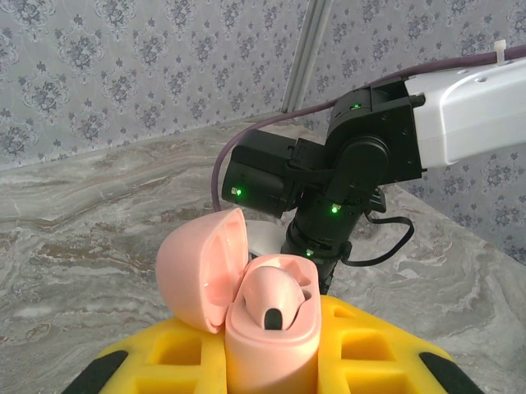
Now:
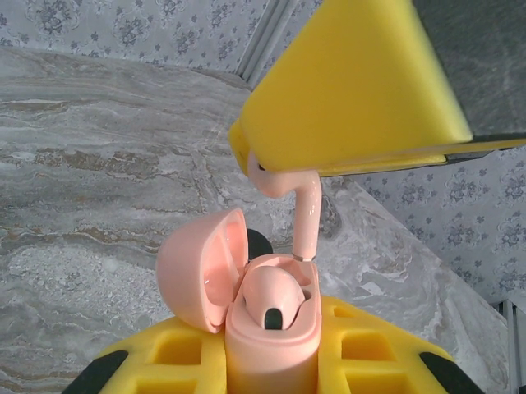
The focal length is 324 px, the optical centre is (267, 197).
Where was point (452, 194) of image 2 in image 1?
[490, 179]
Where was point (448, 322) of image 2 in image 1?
[486, 295]
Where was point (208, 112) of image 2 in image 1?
hidden
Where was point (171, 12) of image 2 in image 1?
[223, 86]
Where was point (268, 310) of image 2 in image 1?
moved
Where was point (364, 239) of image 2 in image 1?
[402, 234]
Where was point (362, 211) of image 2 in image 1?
[401, 210]
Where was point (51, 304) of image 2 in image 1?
hidden
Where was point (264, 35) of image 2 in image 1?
[298, 75]
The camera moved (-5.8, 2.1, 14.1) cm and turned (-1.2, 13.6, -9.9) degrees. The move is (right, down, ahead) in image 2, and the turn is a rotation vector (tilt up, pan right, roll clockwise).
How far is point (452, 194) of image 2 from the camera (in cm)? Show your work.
Match in image 1: (490, 179)
Lens distortion: small
With the camera's turn undone = (490, 179) rotated by (1.2, -13.6, 9.9) degrees = (392, 203)
Disparity in x = 392 - 452 = -60 px
Pixels from centre = 392 - 267 = 125 px
Depth = (focal length * move right - pixels from centre * move ahead) / disparity = (324 * (-5.8) - 125 * 14.1) / (-60) = (-1879.2 - 1762.5) / (-60) = -3641.7 / (-60) = 60.7 cm
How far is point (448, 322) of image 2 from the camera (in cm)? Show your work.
Match in image 1: (486, 295)
Lens distortion: small
With the camera's turn undone = (486, 295) rotated by (1.2, -13.6, 9.9) degrees = (371, 303)
Disparity in x = 371 - 448 = -77 px
Pixels from centre = 371 - 267 = 104 px
Depth = (focal length * move right - pixels from centre * move ahead) / disparity = (324 * (-5.8) - 104 * 14.1) / (-77) = (-1879.2 - 1466.4) / (-77) = -3345.6 / (-77) = 43.4 cm
